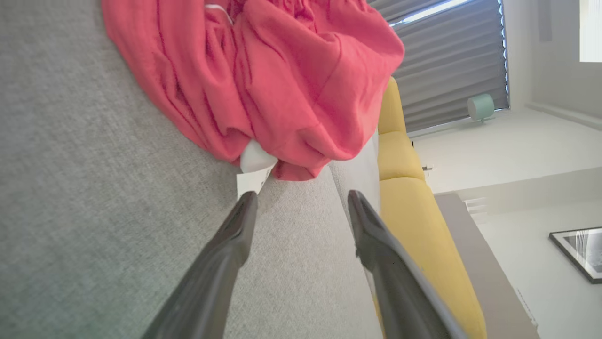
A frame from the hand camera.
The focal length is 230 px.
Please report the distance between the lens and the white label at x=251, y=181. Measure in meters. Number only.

0.145

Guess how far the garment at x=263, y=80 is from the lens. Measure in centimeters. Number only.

11.9

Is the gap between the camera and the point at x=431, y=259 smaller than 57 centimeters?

no

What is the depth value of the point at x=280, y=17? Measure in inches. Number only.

4.6

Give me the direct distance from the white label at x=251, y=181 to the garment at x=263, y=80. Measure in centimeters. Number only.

6.0

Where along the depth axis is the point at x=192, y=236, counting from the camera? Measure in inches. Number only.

5.1

